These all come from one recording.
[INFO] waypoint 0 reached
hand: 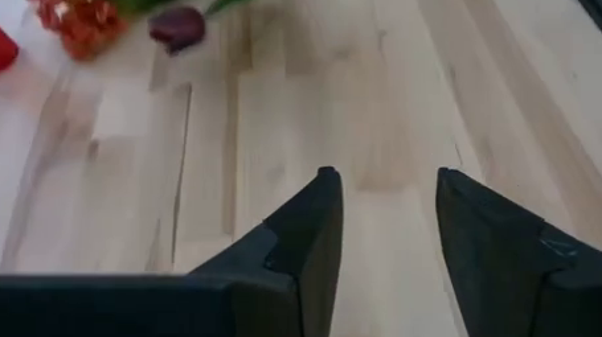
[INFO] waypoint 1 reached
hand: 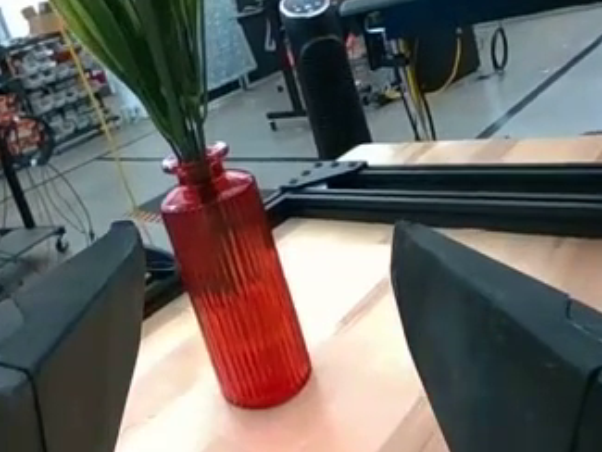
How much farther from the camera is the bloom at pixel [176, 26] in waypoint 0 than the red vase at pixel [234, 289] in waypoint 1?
123 mm
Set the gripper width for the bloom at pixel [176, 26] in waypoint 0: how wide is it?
roughly 53 mm
